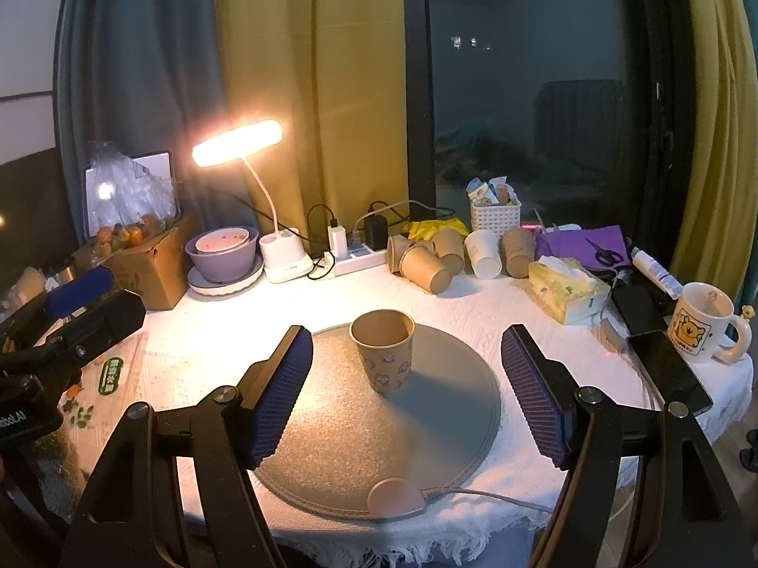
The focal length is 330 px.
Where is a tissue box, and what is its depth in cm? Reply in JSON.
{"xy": [568, 290], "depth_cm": 45.0}
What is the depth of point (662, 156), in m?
0.82
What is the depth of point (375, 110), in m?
0.61
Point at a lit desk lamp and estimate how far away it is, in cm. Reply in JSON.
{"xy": [235, 142], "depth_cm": 46.3}
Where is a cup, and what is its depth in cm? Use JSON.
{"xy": [383, 355], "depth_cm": 33.1}
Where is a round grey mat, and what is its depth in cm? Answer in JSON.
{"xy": [316, 447], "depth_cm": 29.1}
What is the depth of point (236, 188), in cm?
63.7
